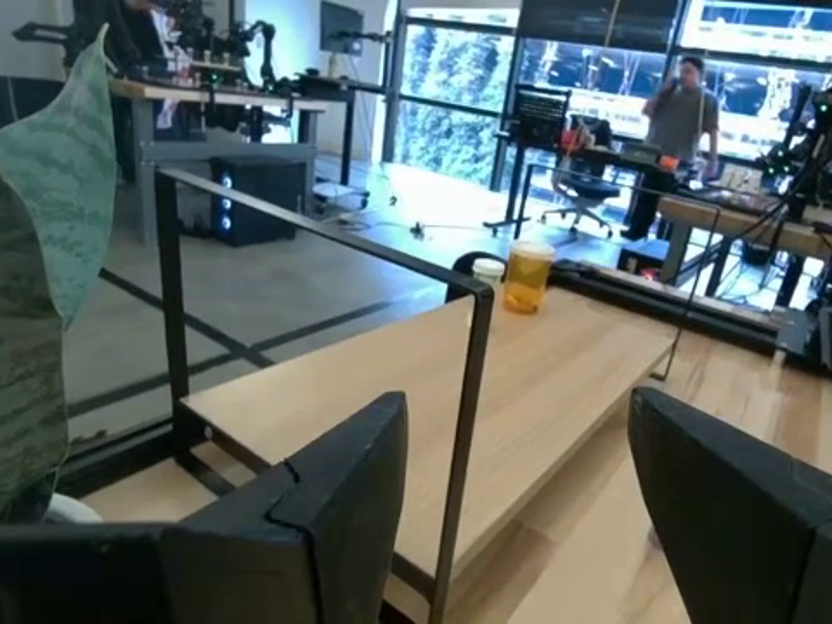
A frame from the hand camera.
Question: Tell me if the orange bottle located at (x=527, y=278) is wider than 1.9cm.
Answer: yes

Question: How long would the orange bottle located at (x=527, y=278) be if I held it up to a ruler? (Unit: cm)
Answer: 7.0cm

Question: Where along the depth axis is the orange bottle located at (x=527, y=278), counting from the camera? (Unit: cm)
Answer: 55.7cm

